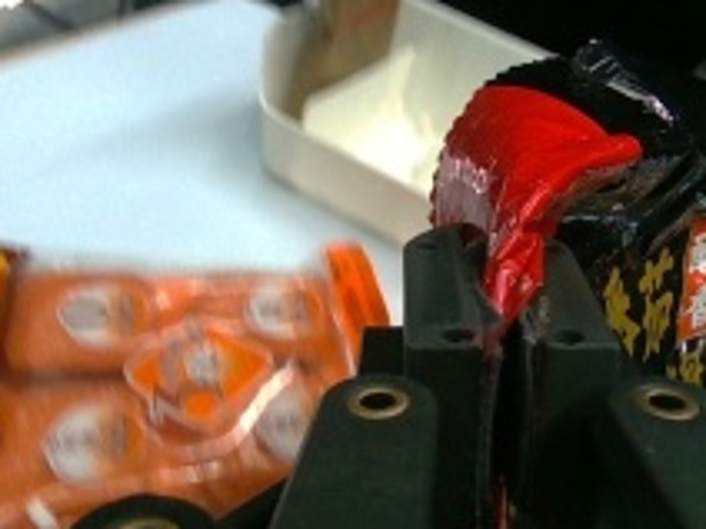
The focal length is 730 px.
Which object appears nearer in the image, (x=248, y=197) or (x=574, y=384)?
(x=574, y=384)

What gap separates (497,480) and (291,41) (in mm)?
385

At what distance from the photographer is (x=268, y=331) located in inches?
13.27

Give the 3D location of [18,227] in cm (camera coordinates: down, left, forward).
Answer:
(-1.9, 17.4, 39.3)

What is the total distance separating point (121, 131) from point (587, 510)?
44.4 centimetres

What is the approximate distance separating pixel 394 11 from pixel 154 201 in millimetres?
189

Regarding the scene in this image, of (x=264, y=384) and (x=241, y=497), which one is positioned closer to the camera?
(x=241, y=497)

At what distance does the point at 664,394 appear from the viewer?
0.236 ft

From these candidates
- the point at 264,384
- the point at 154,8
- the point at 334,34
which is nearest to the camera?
the point at 264,384

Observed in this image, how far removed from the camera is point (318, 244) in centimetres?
42.4

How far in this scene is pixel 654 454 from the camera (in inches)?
2.49

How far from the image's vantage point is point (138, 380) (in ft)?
1.009

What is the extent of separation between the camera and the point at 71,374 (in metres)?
0.306

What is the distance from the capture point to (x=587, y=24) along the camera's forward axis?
116.2 centimetres

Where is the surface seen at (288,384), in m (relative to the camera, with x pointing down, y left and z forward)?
(0.051, 0.027, 0.314)

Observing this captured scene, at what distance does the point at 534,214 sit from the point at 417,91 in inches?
17.03

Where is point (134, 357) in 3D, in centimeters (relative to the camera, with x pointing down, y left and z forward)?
(4.0, 9.2, 31.7)

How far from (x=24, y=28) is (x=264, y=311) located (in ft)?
5.544

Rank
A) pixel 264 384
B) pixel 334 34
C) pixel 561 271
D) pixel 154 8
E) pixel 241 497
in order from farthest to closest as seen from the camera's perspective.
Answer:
pixel 154 8
pixel 334 34
pixel 264 384
pixel 241 497
pixel 561 271

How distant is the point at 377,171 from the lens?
0.401m

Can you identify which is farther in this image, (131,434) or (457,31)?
(457,31)

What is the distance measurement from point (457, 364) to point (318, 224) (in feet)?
1.188

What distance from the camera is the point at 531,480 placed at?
0.078 metres
